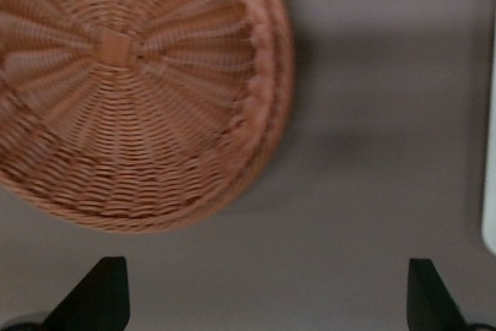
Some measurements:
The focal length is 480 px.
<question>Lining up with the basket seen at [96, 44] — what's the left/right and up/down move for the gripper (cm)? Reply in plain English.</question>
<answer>It needs 16.1 cm to the left and 6.9 cm up.</answer>
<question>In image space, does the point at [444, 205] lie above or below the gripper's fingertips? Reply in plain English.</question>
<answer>The point at [444, 205] appears above the gripper's fingertips in the photo.</answer>
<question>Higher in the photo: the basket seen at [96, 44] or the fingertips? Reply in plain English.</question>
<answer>The basket seen at [96, 44] is higher in the photo.</answer>
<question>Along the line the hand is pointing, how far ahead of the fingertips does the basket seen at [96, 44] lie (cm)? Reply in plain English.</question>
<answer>24.3 cm along the approach axis.</answer>
